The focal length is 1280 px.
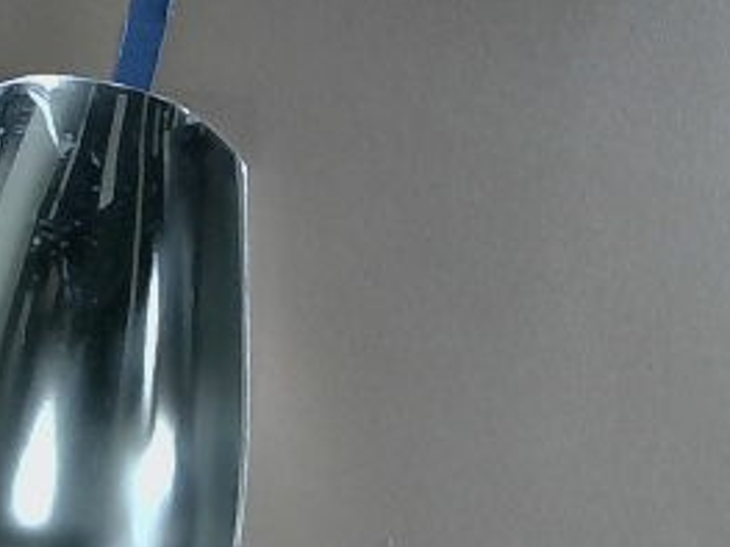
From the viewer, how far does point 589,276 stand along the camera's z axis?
33.6cm

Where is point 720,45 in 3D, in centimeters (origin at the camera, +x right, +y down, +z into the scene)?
(8.8, -5.7, 33.5)

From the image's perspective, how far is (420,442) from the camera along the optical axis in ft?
1.094

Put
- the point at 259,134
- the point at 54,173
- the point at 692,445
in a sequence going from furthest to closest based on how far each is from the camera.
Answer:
1. the point at 692,445
2. the point at 259,134
3. the point at 54,173

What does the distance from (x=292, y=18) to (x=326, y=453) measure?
0.361 ft

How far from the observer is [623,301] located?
338 millimetres

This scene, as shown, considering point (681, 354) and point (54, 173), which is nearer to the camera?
point (54, 173)

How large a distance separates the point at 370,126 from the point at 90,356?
91mm

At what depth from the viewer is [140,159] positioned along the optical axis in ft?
0.999

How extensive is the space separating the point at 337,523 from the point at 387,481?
0.054 feet

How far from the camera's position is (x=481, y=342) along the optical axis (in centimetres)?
33.3

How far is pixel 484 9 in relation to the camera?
0.326 metres

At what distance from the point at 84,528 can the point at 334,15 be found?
0.455 feet

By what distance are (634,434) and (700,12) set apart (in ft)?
0.352

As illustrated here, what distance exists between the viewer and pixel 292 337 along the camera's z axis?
32.7 cm

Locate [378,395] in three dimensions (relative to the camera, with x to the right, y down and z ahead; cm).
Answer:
(0.3, 3.1, 33.1)

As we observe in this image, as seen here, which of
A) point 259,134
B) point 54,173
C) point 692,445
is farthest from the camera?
point 692,445

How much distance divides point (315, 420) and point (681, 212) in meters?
0.106

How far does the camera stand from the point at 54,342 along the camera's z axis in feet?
0.970

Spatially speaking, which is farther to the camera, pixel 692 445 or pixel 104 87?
pixel 692 445

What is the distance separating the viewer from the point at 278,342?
1.070 feet

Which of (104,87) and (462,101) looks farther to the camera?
(462,101)

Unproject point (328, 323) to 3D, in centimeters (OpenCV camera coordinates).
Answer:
(-0.9, 1.3, 32.8)
